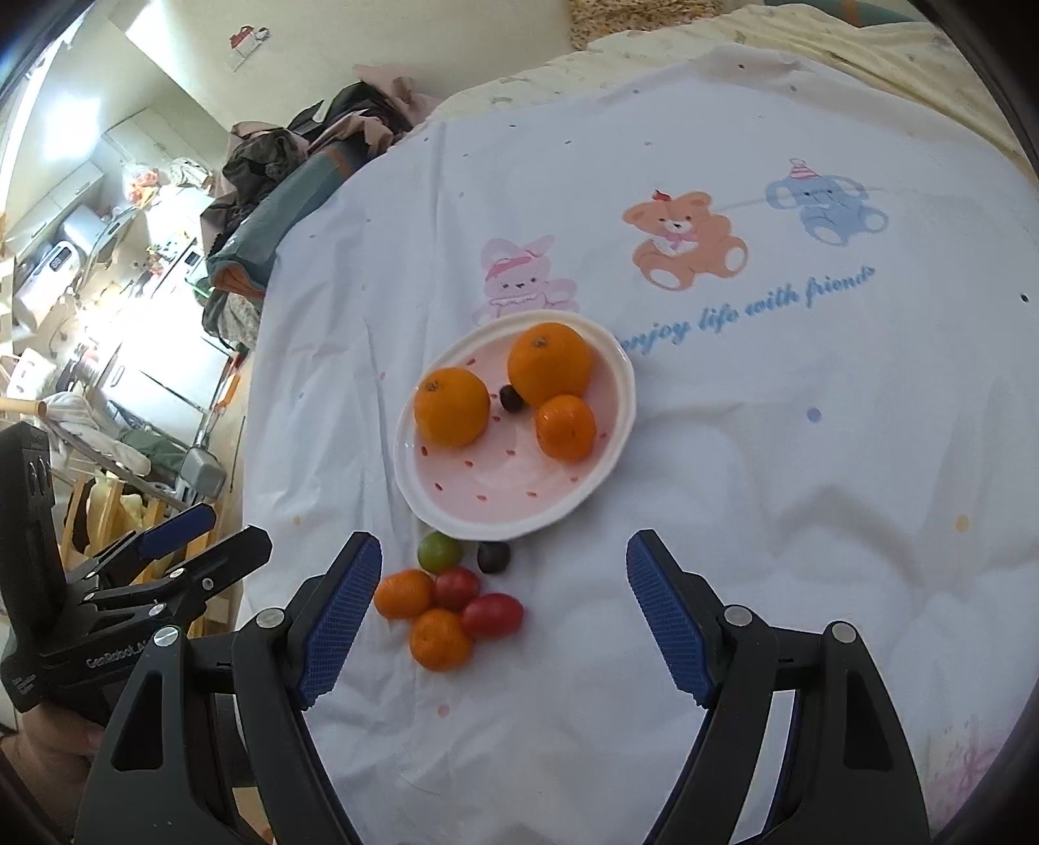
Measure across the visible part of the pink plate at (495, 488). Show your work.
Physical size ~ 19.5 cm
Edge pixels: (414, 511), (615, 340)
Size in pixels = sqrt((615 - 414)**2 + (511 - 340)**2) = 264 px
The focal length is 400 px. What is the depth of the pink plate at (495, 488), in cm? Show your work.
Depth = focal length * physical size / size in pixels = 400 * 19.5 / 264 = 29.5 cm
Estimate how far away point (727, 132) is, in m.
0.334
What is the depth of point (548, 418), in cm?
25.9
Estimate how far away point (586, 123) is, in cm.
47.9
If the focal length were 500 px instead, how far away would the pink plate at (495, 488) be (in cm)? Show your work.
Depth = focal length * physical size / size in pixels = 500 * 19.5 / 264 = 36.9 cm
